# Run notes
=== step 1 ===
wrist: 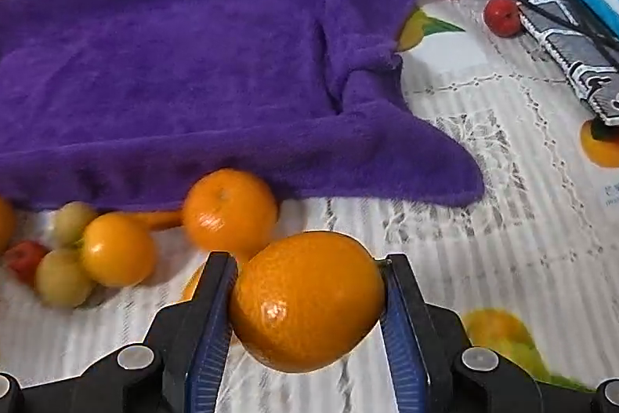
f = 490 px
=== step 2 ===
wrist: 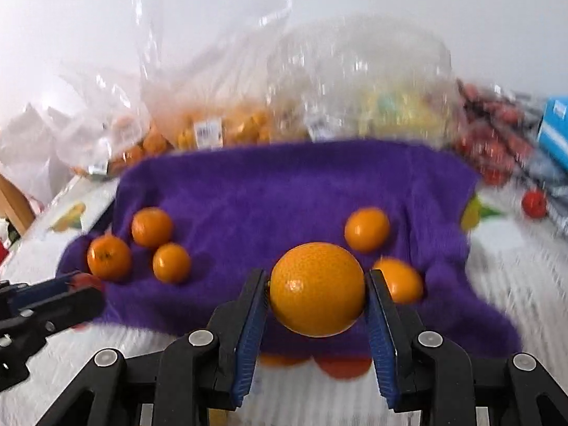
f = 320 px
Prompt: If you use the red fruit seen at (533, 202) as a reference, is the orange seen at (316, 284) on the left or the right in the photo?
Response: left

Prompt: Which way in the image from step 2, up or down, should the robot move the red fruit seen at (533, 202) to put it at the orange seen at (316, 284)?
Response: down

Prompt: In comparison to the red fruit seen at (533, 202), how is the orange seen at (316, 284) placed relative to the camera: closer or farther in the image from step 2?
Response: closer

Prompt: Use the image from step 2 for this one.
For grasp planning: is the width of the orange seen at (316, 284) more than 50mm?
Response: no

